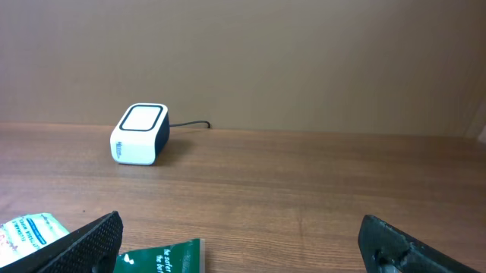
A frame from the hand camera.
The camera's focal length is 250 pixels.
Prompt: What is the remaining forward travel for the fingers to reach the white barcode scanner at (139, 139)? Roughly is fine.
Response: Around 34 cm to go.

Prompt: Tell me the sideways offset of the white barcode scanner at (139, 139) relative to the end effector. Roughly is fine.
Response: Maybe 19 cm left.

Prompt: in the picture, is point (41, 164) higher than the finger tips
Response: Yes.

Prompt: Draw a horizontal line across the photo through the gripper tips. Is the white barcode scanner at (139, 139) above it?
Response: Yes.

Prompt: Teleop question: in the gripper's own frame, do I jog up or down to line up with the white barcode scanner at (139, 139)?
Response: It's down in the gripper's frame.

